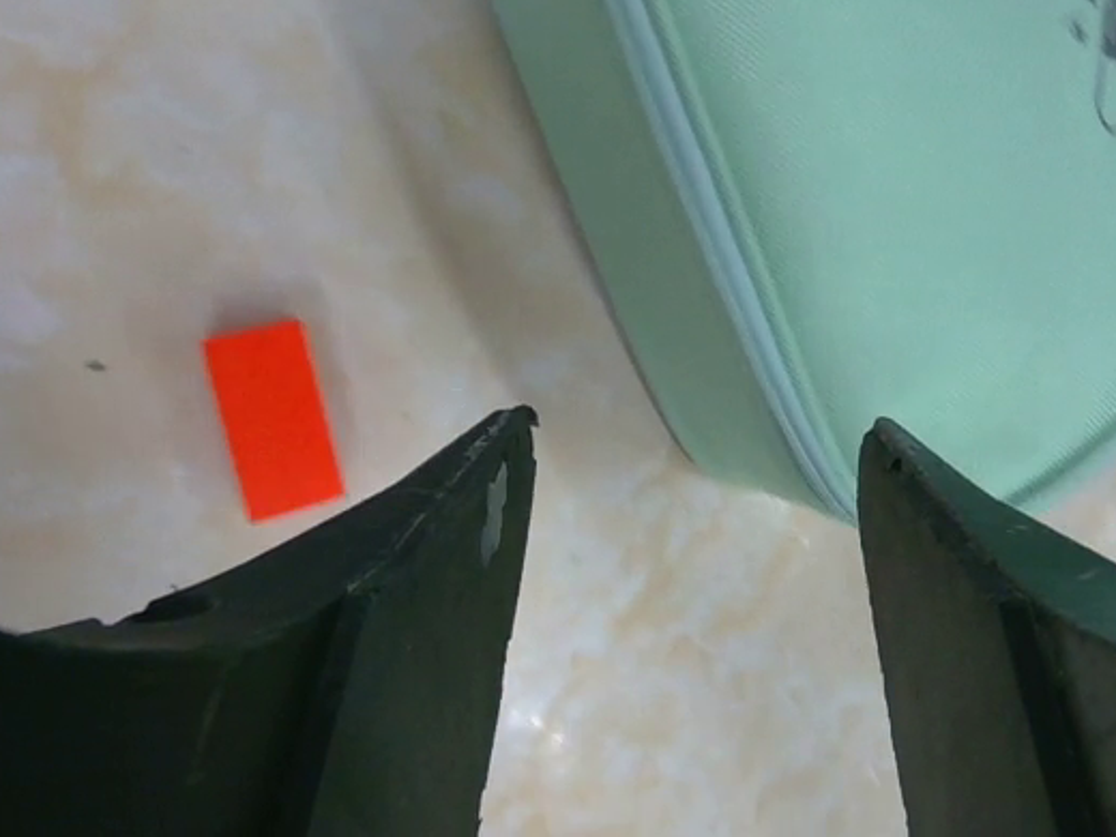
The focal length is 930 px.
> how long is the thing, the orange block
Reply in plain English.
Tip to tip, the orange block measures about 4.8 cm.
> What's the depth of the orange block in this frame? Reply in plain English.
The range from the camera to the orange block is 24.1 cm.
